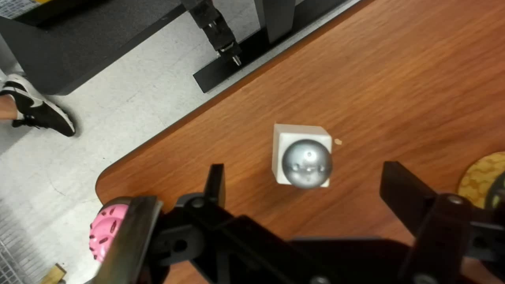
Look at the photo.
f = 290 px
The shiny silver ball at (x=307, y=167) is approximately 25 millimeters in width.
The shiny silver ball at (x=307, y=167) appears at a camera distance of 145 millimeters.
